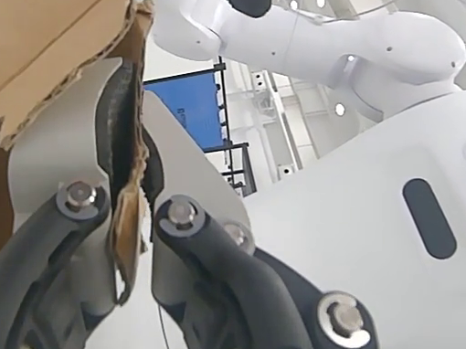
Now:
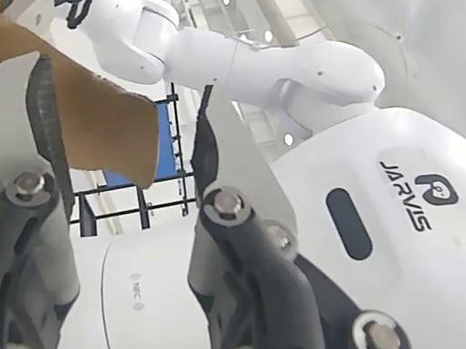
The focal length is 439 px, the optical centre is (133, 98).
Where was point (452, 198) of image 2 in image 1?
out of view
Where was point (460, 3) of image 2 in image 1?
out of view
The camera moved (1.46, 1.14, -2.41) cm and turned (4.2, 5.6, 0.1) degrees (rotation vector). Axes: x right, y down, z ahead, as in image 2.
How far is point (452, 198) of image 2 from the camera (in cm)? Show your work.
In image 1: out of view, so can't triangulate
Depth by eye ≈ 36.3 cm
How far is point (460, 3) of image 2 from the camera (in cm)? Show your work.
In image 1: out of view, so can't triangulate
Depth by eye ≈ 404.9 cm
